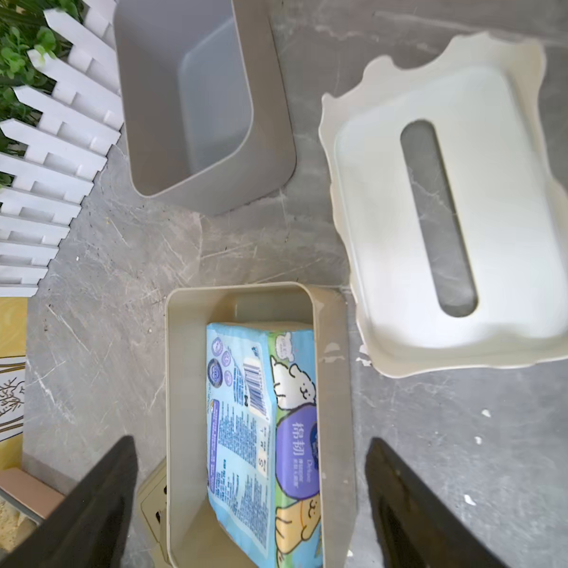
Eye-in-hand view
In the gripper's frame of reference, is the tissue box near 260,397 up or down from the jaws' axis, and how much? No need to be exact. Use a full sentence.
The TCP, moving up or down in the gripper frame to center on the tissue box near 260,397, needs to go 3 in down.
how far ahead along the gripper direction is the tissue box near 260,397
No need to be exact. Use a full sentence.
Ignoring sideways offset, the tissue box near 260,397 is ahead of the fingertips along the approach axis by 3 in.
